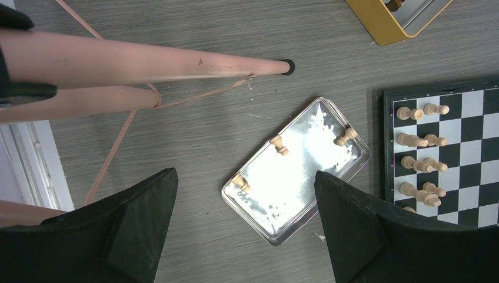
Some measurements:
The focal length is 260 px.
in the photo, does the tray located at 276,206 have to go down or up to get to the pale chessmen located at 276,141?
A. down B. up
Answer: B
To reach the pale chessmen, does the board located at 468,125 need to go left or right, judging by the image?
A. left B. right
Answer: A
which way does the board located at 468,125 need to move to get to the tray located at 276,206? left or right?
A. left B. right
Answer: A
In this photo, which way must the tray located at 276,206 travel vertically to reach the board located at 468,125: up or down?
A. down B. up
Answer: B
